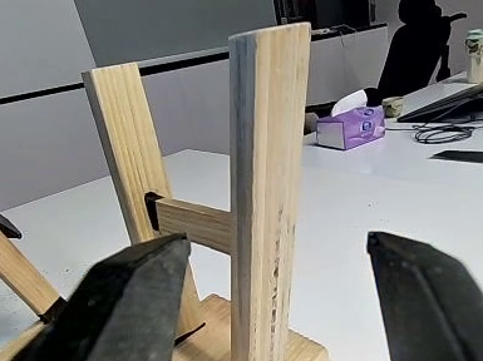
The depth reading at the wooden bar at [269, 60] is 15.4 centimetres.
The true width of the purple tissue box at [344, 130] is 7.0 centimetres.
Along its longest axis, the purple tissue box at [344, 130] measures 14.7 centimetres.
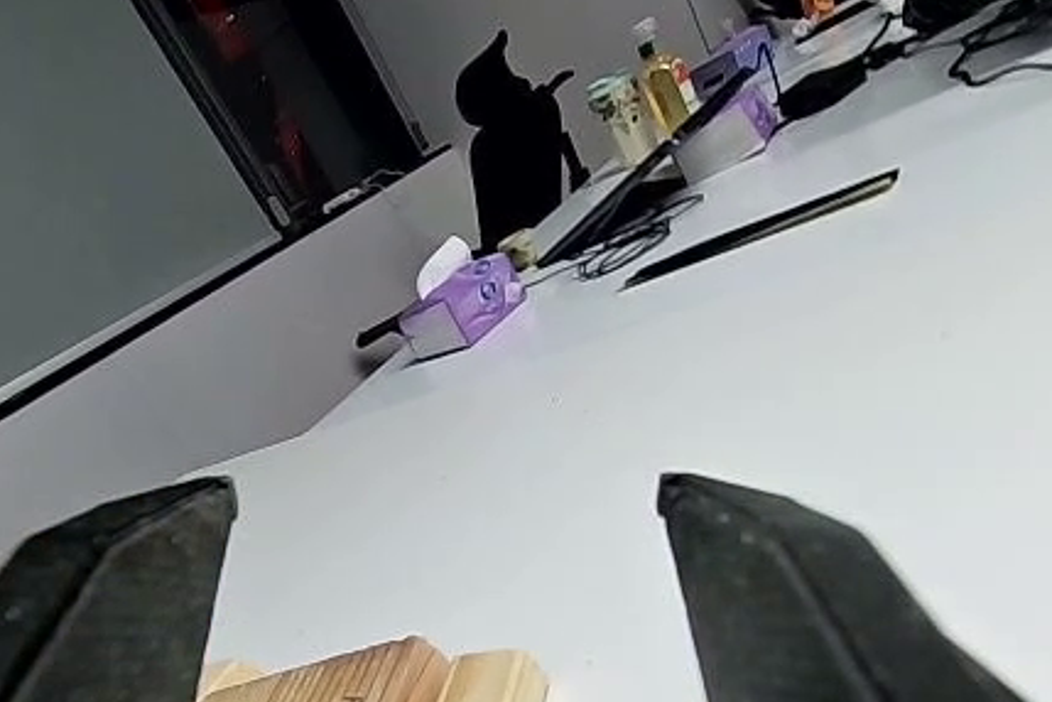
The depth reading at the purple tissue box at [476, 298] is 78.8 centimetres.
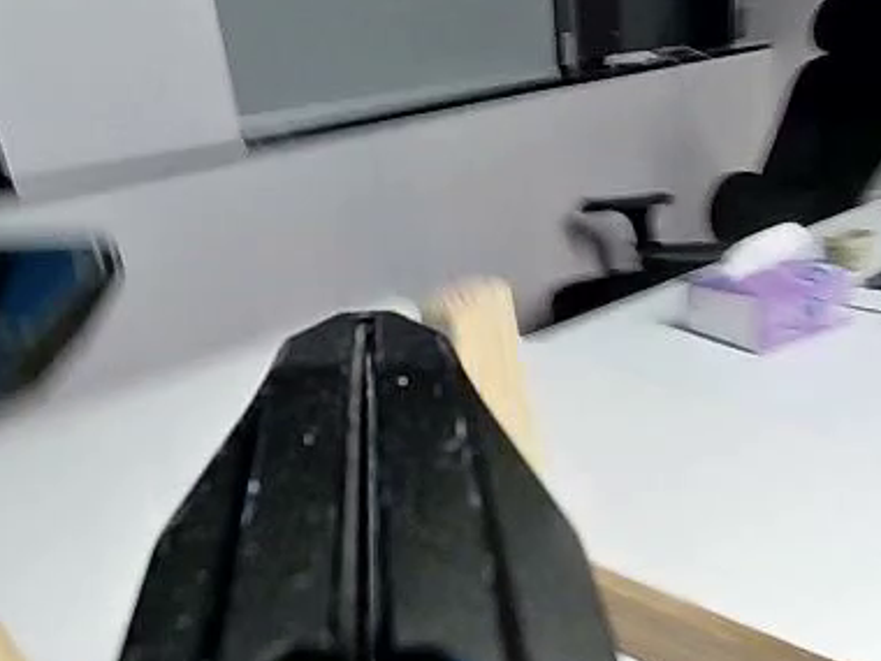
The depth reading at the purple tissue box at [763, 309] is 65.2 centimetres.
